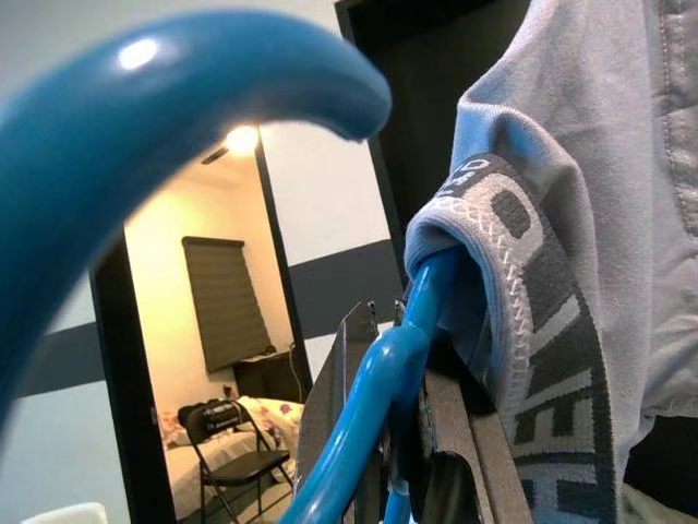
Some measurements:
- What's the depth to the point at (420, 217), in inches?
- About 3.4 inches
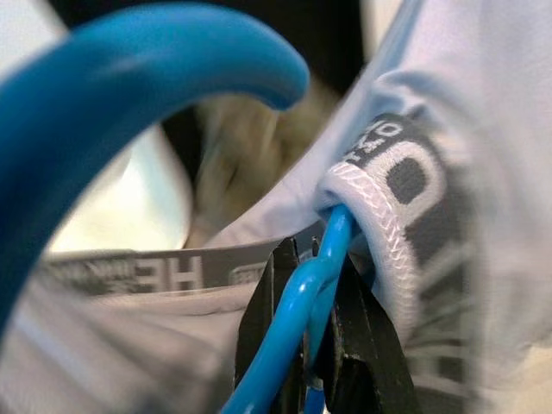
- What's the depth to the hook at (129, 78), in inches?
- About 2.4 inches
